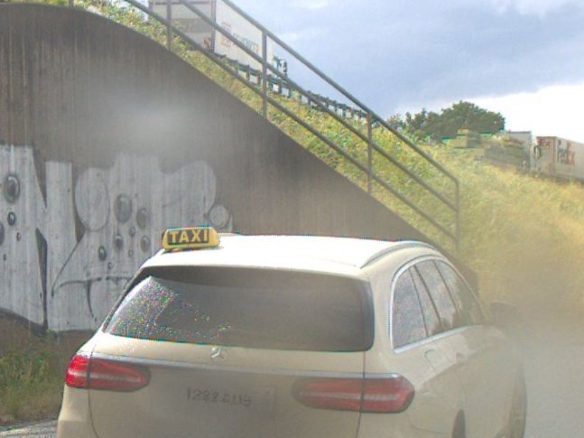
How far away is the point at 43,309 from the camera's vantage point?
15.1 m

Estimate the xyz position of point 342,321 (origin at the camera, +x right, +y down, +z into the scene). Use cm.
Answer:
(22, 42, 642)

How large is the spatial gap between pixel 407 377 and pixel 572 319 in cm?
1841

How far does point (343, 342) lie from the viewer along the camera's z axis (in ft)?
20.9

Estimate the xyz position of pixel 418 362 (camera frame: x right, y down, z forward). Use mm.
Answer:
(557, 614, 6679)

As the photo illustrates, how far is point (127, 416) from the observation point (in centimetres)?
648

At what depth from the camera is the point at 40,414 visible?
11.3m

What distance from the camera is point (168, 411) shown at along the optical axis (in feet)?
21.1

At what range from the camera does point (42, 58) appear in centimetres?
1528

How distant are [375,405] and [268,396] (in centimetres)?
46

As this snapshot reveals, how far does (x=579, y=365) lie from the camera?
16575 millimetres

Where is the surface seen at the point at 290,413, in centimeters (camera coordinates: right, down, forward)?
(-1, 80, 636)

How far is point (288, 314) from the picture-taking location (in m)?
6.44

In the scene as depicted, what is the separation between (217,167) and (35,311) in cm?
371

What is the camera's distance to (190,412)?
6463 mm
